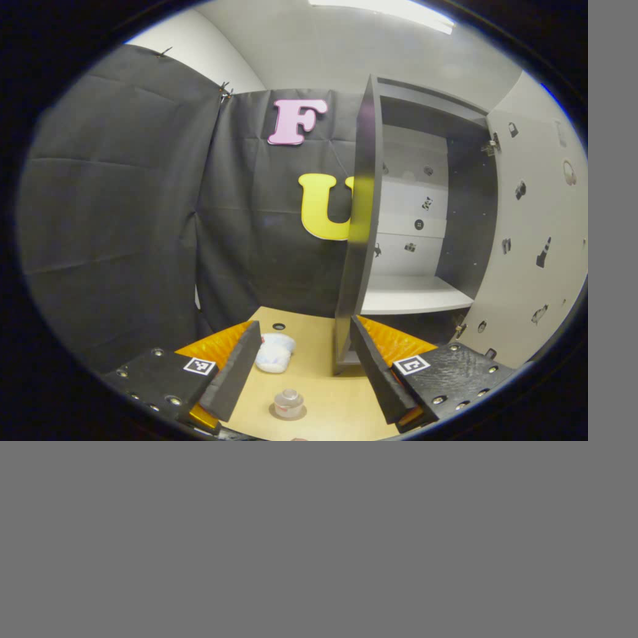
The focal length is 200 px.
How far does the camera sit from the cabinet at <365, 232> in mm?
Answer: 391 mm
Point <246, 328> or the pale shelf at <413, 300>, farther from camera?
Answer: the pale shelf at <413, 300>
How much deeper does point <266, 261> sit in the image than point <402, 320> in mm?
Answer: 305 mm
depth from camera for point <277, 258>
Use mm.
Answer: 869 mm
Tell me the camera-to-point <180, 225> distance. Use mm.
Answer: 795 mm
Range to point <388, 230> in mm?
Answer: 621 mm
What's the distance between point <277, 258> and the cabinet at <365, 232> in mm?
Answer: 551 mm
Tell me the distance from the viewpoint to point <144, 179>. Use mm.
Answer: 597 mm
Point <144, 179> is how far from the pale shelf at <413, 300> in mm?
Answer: 1028 mm
